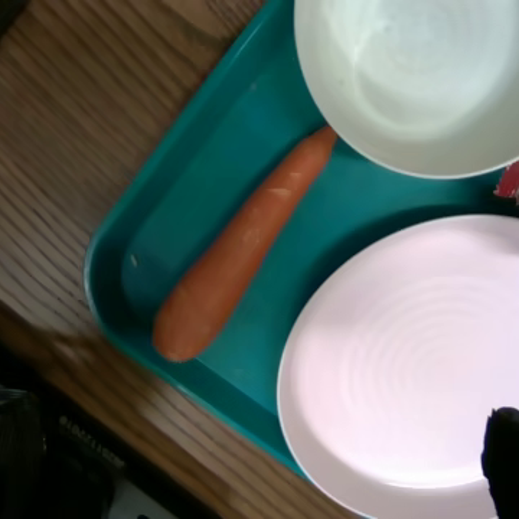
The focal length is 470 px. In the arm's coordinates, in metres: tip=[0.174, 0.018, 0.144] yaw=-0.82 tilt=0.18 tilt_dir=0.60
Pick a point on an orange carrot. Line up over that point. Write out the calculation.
Orange carrot: pixel (202, 300)
Going straight down, the gripper lands at: (254, 256)
Error right in the picture ≈ -0.025 m
Error up in the picture ≈ -0.021 m
Picture right, in the arm's axes = (cos(yaw), sin(yaw)) = (cos(-0.82), sin(-0.82)) = (0.682, -0.731)
Picture up, in the arm's axes = (-sin(yaw), cos(yaw)) = (0.731, 0.682)
Move = error right × picture right + error up × picture up = -0.025 × (0.682, -0.731) + (-0.021) × (0.731, 0.682) = (-0.032, 0.004) m
Target = tip + move = (0.174, 0.018) + (-0.032, 0.004) = (0.142, 0.022) m
Length of the move = √((-0.032)² + 0.004²) = 0.032 m
Lined up before the move (within 0.02 m)? 0.032 ≥ 0.02, so no
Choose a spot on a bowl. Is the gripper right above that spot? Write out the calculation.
Bowl: pixel (450, 80)
Going straight down, the gripper lands at: (254, 256)
Error right in the picture ≈ 0.090 m
Error up in the picture ≈ 0.080 m
Picture right, in the arm's axes = (cos(yaw), sin(yaw)) = (cos(-0.82), sin(-0.82)) = (0.682, -0.731)
Picture up, in the arm's axes = (-sin(yaw), cos(yaw)) = (0.731, 0.682)
Move = error right × picture right + error up × picture up = 0.090 × (0.682, -0.731) + 0.080 × (0.731, 0.682) = (0.120, -0.011) m
Target = tip + move = (0.174, 0.018) + (0.120, -0.011) = (0.294, 0.007) m
Length of the move = √(0.120² + (-0.011)²) = 0.121 m
Lined up (within 0.02 m)? 0.121 ≥ 0.02, so no
